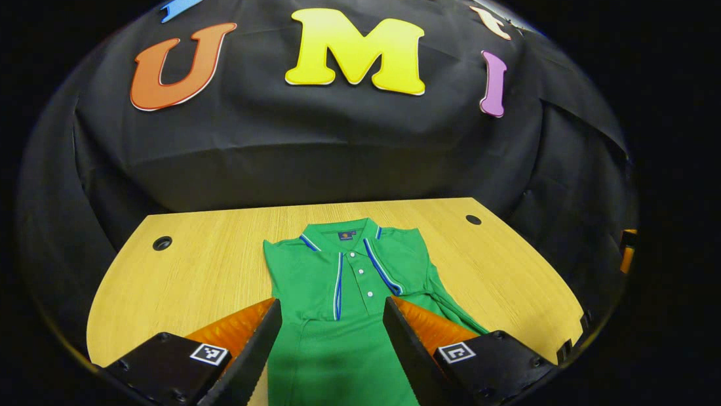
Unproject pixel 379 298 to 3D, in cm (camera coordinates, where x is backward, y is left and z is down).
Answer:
(-27.7, -3.2, 15.6)

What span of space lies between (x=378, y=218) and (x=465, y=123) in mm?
403

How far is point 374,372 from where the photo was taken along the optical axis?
164 millimetres

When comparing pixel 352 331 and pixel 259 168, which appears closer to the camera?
pixel 352 331

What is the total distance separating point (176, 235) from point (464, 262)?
626 mm

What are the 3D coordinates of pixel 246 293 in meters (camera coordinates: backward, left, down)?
(-0.246, 0.163, 0.148)

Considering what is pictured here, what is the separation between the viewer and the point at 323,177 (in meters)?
0.501

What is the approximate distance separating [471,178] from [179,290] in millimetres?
830

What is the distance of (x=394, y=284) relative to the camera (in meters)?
0.300

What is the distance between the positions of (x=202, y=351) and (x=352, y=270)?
0.290 m

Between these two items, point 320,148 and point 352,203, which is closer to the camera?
point 320,148

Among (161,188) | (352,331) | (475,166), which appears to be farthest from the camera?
(475,166)

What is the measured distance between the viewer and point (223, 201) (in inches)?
17.58

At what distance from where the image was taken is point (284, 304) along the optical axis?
0.776 ft

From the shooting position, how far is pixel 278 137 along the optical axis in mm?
419

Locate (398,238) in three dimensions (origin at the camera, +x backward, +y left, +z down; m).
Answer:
(-0.423, -0.079, 0.082)

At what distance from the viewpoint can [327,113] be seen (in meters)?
0.425

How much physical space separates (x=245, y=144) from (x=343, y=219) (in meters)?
0.299

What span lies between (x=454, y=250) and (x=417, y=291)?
0.173 meters

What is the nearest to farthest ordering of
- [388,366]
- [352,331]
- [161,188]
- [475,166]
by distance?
[388,366], [352,331], [161,188], [475,166]

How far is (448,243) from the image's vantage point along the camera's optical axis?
43.4cm

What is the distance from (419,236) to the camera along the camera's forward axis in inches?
17.10
